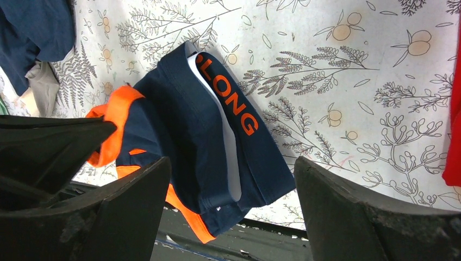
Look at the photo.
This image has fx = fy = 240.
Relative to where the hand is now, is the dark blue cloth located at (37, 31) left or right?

Left.

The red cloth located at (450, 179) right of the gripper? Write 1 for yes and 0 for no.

1

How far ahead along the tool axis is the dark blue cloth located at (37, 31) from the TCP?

About 8.4 inches.

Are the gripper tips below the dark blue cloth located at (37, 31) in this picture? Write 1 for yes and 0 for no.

1.

